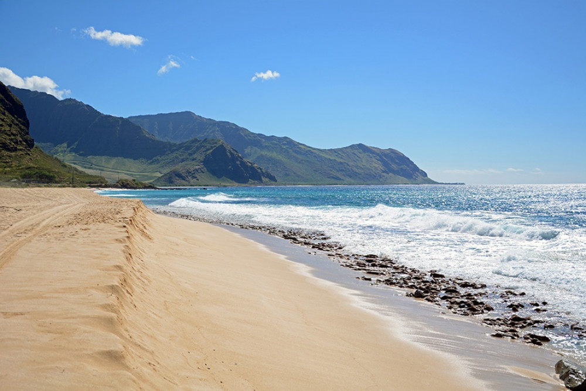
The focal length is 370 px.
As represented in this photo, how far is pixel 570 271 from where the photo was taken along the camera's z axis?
45.3ft

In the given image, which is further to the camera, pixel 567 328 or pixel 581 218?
pixel 581 218

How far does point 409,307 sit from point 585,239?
16774mm

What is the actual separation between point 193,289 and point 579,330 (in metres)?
9.01

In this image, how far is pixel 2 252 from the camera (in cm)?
883

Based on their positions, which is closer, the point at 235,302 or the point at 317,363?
the point at 317,363

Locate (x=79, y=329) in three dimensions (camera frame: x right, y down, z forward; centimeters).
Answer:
(-253, 159, 443)

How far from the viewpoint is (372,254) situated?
19.0m

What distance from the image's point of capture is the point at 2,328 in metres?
4.38

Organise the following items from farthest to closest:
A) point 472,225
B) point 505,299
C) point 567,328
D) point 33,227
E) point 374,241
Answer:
1. point 472,225
2. point 374,241
3. point 33,227
4. point 505,299
5. point 567,328

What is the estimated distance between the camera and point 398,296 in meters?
11.7

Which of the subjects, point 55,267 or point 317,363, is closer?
point 317,363

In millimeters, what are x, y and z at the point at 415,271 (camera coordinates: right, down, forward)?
(4947, 3096, 15133)

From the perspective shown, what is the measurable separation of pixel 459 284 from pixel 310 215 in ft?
95.8

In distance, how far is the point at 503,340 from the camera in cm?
824

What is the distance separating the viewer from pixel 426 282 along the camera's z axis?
13.4m

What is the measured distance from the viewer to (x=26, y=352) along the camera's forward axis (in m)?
3.89

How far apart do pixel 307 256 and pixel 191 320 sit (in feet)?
40.4

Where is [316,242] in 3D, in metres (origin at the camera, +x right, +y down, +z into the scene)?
(1.46, 2.94, 23.61)

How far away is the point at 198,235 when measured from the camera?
2164cm

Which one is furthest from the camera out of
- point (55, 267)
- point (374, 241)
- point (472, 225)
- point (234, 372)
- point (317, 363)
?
point (472, 225)

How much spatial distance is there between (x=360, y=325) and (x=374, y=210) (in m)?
36.2

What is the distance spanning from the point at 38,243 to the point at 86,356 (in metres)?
7.77
